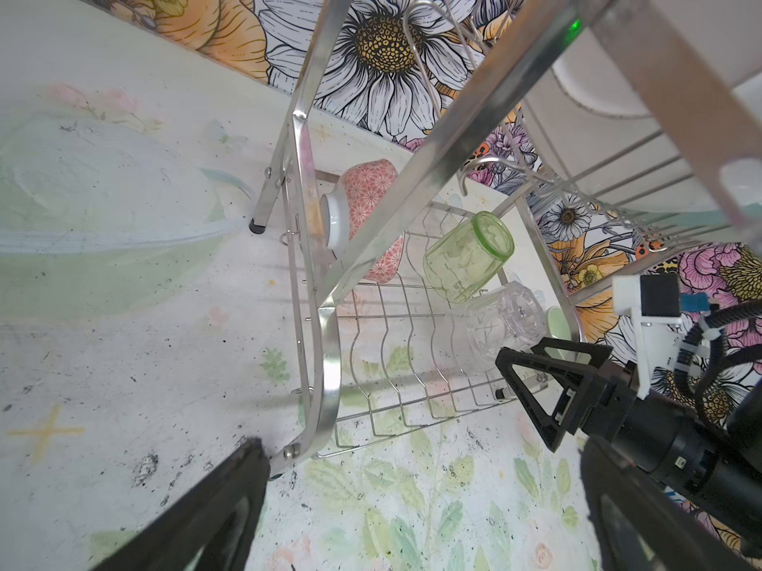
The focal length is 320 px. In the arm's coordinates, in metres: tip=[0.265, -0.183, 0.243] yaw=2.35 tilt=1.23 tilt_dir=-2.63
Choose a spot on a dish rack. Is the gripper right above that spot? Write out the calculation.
Dish rack: pixel (435, 395)
Going straight down, the gripper lands at: (239, 517)
Error right in the picture ≈ 0.183 m
Error up in the picture ≈ 0.119 m
Picture right, in the arm's axes = (cos(yaw), sin(yaw)) = (cos(2.35), sin(2.35)) = (-0.703, 0.711)
Picture up, in the arm's axes = (-sin(yaw), cos(yaw)) = (-0.711, -0.703)
Move = error right · picture right + error up · picture up = 0.183 · (-0.703, 0.711) + 0.119 · (-0.711, -0.703) = (-0.213, 0.046) m
New position = tip + move = (0.265, -0.183) + (-0.213, 0.046) = (0.052, -0.137) m
Distance to move = √((-0.213)² + 0.046²) = 0.218 m
Lined up (within 0.02 m)? 0.218 ≥ 0.02, so no
